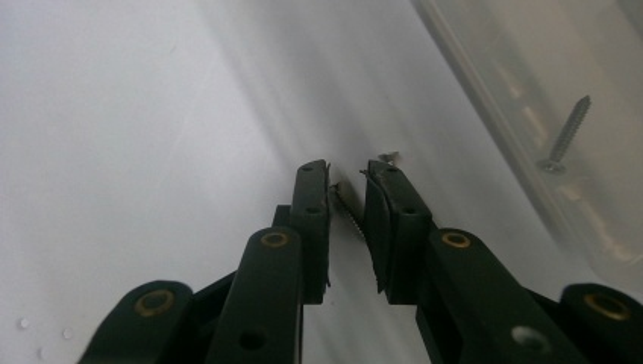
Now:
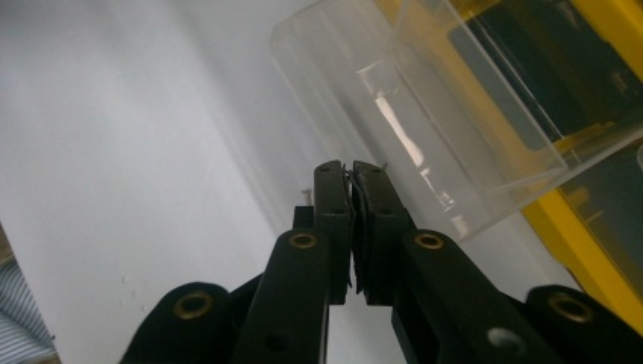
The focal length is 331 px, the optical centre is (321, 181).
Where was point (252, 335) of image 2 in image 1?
on the gripper
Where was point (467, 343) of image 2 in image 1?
on the gripper
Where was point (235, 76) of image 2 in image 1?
out of view
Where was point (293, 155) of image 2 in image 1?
[361, 86]
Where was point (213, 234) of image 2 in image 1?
[199, 239]
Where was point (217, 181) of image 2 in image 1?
[210, 134]
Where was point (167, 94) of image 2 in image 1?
out of view
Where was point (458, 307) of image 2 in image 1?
on the gripper
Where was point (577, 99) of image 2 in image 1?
out of view
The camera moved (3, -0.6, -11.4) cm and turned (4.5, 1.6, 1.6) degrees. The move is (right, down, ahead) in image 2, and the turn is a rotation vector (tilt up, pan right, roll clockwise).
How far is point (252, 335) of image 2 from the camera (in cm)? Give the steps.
In image 1: it moves with the camera, so can't triangulate
Depth ≈ 4.8 cm
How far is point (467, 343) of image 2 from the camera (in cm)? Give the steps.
In image 1: it moves with the camera, so can't triangulate
Depth ≈ 4.7 cm
